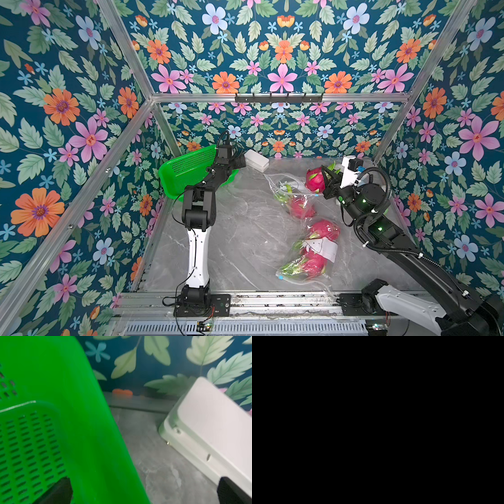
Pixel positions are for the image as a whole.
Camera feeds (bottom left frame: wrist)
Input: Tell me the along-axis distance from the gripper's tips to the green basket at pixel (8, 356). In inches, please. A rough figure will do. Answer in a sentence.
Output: Counting only the direction the gripper points, the green basket at pixel (8, 356) is ahead of the jaw tips by 3 in.
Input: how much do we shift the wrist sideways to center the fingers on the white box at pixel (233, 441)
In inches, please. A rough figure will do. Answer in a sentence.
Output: The horizontal offset in the image from the tool tip to the white box at pixel (233, 441) is 4 in right.
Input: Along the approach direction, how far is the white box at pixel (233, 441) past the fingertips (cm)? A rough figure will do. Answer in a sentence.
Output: Looking down the gripper's axis, the fingertips are behind the white box at pixel (233, 441) by 6 cm.
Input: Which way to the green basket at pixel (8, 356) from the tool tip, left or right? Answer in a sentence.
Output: Compared with the jaws, the green basket at pixel (8, 356) is off to the left.
